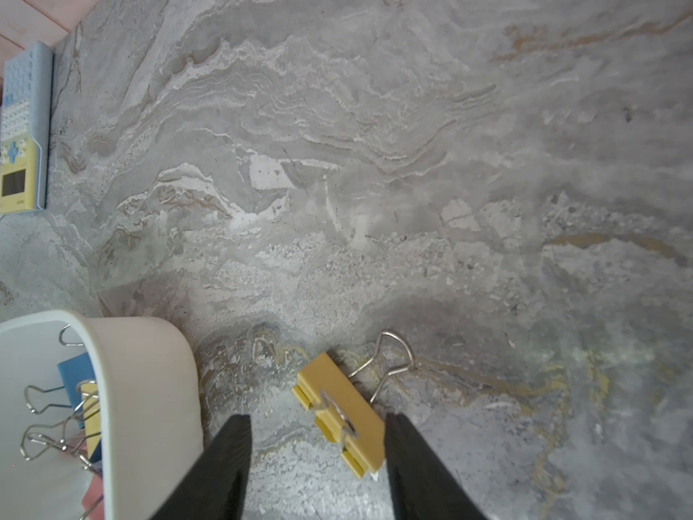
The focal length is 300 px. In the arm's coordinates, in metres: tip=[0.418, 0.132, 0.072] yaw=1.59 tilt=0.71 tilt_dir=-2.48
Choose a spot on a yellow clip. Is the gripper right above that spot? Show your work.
Yellow clip: pixel (350, 423)
Going straight down, the gripper lands at: (375, 379)
Offset right in the image: about -0.006 m
Offset up in the image: about -0.014 m
Image right, in the arm's axes = (cos(yaw), sin(yaw)) = (cos(1.59), sin(1.59)) = (-0.019, 1.000)
Image up, in the arm's axes = (-sin(yaw), cos(yaw)) = (-1.000, -0.019)
Move = offset right * image right + offset up * image up = -0.006 * (-0.019, 1.000) + (-0.014) * (-1.000, -0.019) = (0.014, -0.006) m
Goal = tip + move = (0.418, 0.132) + (0.014, -0.006) = (0.432, 0.126) m
Distance to move = sqrt(0.014^2 + (-0.006)^2) = 0.015 m
Lined up (within 0.02 m)? 0.015 < 0.02, so yes
